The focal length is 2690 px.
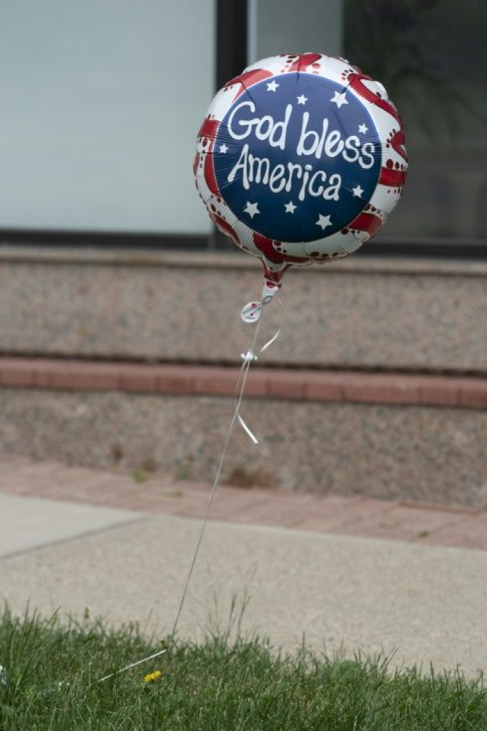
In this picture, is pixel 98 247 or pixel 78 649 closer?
pixel 78 649

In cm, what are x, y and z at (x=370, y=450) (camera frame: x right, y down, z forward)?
(61, 41, 1298)

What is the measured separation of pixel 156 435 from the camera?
45.1ft

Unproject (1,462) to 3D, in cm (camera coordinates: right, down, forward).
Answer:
(-127, 51, 1410)

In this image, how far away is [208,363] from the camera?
14.1m

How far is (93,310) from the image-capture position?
47.2 feet

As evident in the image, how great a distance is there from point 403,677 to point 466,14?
700 cm

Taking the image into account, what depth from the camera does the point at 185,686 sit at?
7445 millimetres

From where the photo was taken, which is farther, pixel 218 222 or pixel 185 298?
pixel 185 298

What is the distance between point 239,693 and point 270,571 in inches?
126

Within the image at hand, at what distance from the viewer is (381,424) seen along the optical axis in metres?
12.9

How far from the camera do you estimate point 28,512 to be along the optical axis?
1203 centimetres

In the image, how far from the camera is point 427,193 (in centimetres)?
1423

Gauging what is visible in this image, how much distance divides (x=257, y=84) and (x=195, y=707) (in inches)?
72.8

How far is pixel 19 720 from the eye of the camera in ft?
22.2

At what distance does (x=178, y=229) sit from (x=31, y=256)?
99 cm

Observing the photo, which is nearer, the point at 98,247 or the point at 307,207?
the point at 307,207

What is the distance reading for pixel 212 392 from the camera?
13.5 m

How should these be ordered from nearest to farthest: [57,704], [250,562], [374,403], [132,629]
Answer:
[57,704] < [132,629] < [250,562] < [374,403]

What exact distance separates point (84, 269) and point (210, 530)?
3.21m

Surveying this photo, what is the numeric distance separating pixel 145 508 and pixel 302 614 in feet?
10.5

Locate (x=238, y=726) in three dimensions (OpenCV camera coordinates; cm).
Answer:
(-1, 88, 657)

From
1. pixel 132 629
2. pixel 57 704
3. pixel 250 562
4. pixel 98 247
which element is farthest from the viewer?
pixel 98 247
